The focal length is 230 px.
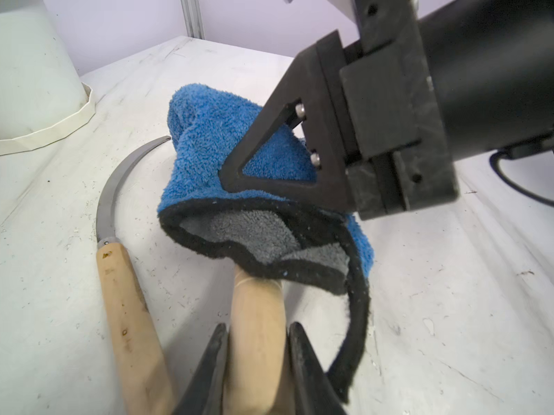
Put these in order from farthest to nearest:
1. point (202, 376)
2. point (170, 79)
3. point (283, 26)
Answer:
point (283, 26), point (170, 79), point (202, 376)

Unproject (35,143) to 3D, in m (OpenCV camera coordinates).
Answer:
(-0.296, -0.073, 0.265)

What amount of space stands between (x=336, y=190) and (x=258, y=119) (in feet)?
0.17

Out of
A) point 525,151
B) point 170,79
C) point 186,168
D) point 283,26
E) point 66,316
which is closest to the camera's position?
point 525,151

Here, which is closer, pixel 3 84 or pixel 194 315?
pixel 194 315

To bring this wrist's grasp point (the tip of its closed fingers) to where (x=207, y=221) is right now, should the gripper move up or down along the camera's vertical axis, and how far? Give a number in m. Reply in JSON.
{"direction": "up", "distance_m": 0.042}

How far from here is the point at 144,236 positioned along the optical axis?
0.657ft

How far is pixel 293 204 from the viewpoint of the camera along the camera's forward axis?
0.369 feet

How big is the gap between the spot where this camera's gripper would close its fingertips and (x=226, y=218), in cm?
5.4

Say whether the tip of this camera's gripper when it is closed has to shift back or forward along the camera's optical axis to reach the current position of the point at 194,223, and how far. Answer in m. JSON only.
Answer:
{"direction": "forward", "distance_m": 0.027}

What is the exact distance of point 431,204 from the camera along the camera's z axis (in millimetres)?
71

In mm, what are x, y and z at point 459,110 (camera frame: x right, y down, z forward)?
(63, -31, 85)

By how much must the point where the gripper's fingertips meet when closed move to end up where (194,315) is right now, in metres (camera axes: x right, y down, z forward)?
(-0.052, 0.022, 0.066)

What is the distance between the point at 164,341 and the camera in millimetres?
151

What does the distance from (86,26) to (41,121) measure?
27.9 centimetres

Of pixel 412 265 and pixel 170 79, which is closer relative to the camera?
pixel 412 265

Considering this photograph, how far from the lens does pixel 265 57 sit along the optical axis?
0.48 meters

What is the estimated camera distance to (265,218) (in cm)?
11.2

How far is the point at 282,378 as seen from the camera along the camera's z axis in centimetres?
6.9

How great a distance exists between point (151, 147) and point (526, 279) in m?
0.37

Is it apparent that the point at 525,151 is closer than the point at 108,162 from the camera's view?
Yes

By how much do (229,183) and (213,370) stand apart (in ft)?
0.30

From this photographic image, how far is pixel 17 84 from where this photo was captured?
232mm

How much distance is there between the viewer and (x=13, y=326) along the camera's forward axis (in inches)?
5.92

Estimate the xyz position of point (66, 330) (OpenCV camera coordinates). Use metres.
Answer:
(-0.144, 0.079, 0.151)

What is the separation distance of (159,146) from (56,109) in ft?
0.44

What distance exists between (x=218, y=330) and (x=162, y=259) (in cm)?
12.9
